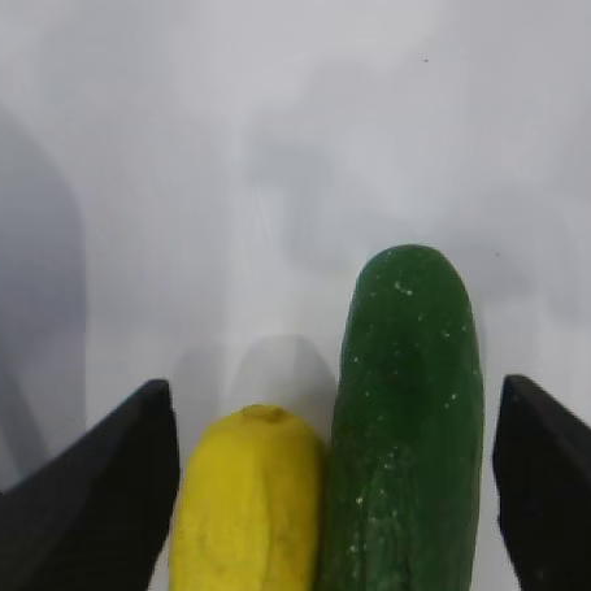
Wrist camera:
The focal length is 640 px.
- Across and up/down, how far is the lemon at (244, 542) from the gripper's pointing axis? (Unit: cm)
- Aligning the claw with the lemon at (244, 542) in the tool frame takes 2.3cm left and 5.7cm down.
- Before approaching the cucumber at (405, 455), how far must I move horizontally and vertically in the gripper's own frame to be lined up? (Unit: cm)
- It's 1.9cm right and 3.1cm down in the gripper's frame.
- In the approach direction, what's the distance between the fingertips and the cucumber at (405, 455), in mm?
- 28mm more.
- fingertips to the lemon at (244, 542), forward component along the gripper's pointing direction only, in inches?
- 1.0in in the pointing direction.
